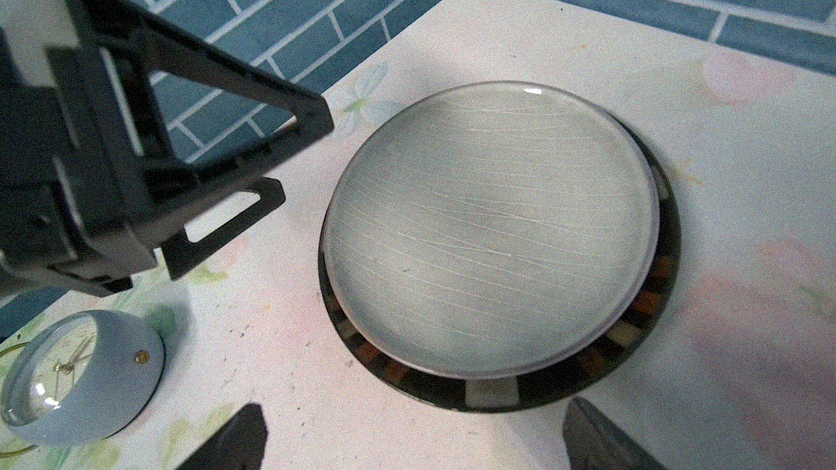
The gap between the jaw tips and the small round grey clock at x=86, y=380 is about 24.8 centimetres.
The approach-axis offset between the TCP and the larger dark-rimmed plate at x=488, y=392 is 4.9 centimetres.
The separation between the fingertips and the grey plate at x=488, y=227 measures 13.9 centimetres.
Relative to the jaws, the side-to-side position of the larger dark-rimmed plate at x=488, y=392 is 4.1 centimetres right.
